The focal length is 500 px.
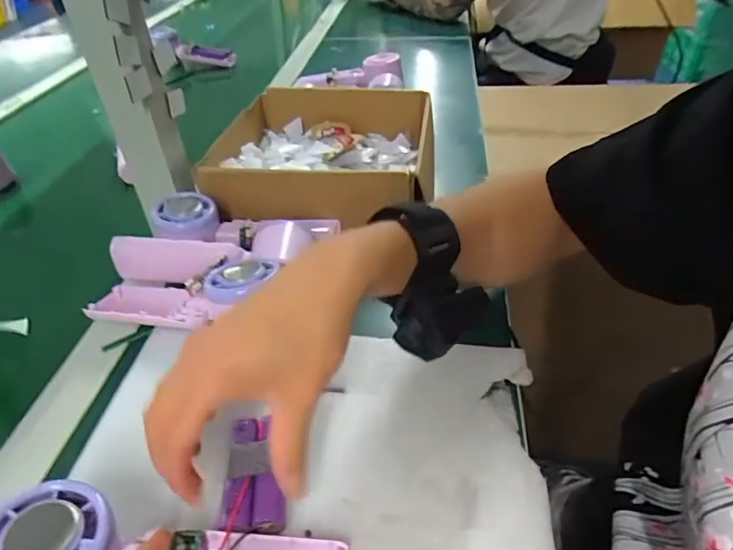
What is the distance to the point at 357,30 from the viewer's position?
1.018 metres

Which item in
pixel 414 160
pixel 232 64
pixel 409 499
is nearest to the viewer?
pixel 409 499

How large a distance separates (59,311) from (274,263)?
0.625 meters

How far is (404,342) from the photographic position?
288mm

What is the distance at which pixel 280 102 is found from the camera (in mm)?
601

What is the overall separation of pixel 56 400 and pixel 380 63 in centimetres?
57.8

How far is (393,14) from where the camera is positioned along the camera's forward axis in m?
1.112

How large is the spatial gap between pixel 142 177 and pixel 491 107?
64.6cm

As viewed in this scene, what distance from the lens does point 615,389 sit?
90.0 centimetres

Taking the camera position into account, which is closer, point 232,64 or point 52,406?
point 52,406

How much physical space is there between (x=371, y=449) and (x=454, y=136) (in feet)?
1.452

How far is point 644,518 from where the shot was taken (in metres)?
0.332

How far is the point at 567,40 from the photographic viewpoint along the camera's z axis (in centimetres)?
118.0

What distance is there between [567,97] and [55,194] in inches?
33.32

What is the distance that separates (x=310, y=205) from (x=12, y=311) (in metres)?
0.600

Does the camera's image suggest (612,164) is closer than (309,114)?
Yes

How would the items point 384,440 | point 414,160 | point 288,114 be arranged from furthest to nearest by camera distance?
point 288,114, point 414,160, point 384,440

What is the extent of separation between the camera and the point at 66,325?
31.92 inches

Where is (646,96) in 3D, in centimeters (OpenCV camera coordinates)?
(46.6, -29.8, 85.2)

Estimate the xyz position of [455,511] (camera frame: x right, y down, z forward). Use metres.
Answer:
(0.049, 0.131, 0.273)

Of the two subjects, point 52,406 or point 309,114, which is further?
point 309,114

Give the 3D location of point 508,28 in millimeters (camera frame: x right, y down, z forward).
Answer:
(325, -567, 1168)

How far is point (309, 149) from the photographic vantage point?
1.820 feet
